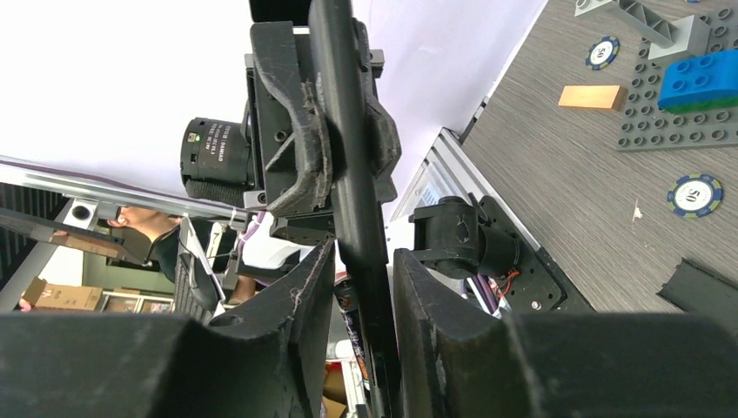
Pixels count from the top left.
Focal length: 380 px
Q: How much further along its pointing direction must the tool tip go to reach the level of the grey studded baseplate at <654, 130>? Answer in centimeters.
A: 21.0 cm.
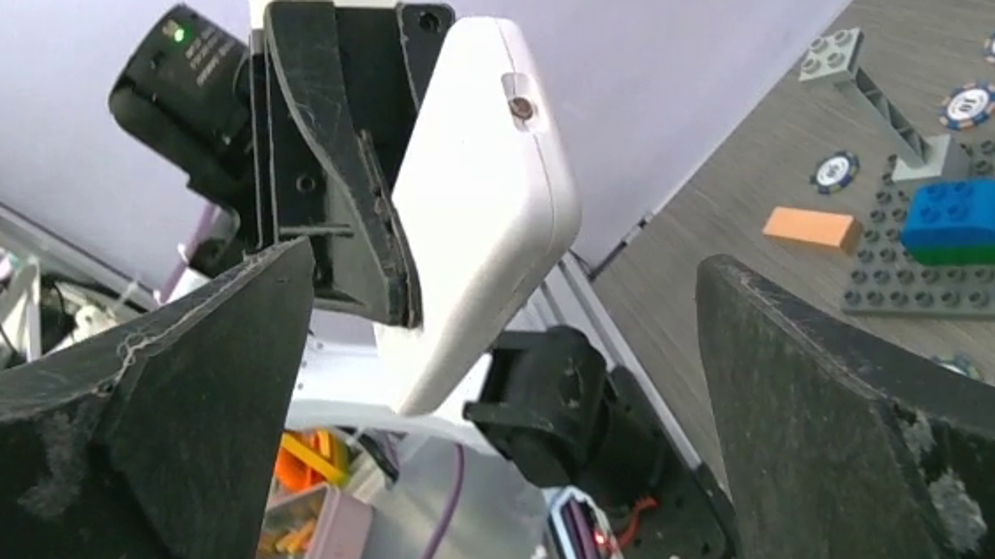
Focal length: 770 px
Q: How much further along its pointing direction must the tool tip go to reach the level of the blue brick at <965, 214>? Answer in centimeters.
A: 17.1 cm.
